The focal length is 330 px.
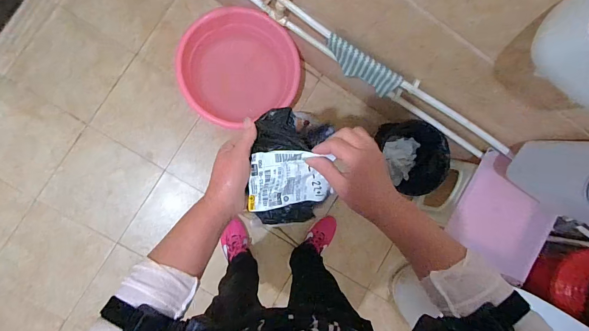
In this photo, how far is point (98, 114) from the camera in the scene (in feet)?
3.636

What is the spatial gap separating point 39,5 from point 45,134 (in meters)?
0.435

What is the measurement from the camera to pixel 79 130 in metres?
1.095

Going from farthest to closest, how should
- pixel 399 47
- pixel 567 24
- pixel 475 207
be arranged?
pixel 475 207 → pixel 399 47 → pixel 567 24

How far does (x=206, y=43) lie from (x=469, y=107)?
83.9cm

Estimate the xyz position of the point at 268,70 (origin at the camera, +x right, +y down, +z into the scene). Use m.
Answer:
(-0.092, -0.339, 1.164)

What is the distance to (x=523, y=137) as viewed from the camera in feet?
2.929

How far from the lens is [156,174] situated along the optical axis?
3.784 ft

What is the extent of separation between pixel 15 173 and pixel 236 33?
0.843 metres

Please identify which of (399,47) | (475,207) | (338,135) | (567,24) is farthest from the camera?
(475,207)

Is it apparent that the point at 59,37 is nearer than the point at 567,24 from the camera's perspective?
No

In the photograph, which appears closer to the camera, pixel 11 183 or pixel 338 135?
pixel 338 135

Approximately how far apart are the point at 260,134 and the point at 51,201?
39.84 inches

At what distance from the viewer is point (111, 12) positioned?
1106mm

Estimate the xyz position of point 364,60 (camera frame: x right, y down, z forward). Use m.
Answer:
(0.196, -0.296, 0.914)

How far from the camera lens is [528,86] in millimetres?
724

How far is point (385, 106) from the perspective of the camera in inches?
47.69

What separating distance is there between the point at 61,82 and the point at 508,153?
1448 mm

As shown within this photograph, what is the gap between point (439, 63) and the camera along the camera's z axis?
814 mm

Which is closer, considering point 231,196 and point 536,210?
point 231,196

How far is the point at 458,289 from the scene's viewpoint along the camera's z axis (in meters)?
0.333

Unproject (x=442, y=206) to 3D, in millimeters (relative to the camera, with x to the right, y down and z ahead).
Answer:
(500, 139, 1096)

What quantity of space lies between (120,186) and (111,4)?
0.622 m
